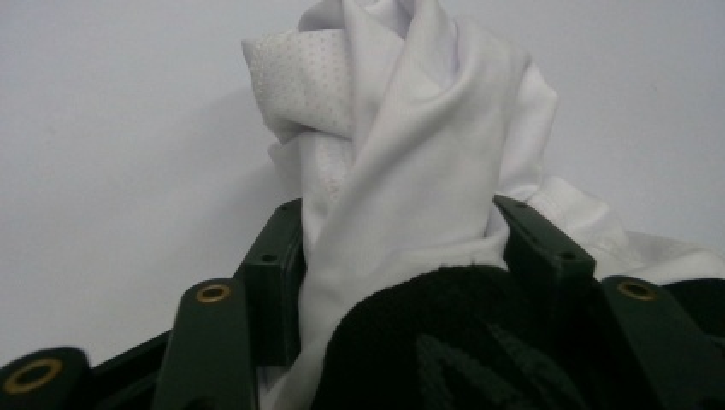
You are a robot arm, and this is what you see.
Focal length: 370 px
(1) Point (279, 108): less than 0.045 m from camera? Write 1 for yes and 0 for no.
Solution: 0
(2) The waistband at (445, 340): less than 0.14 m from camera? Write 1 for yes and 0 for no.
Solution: 1
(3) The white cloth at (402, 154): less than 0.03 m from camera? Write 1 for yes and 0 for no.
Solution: 0
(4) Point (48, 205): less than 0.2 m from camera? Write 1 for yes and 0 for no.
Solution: 1
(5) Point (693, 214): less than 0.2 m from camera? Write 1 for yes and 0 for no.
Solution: 1
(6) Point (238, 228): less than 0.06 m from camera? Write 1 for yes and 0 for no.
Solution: 0
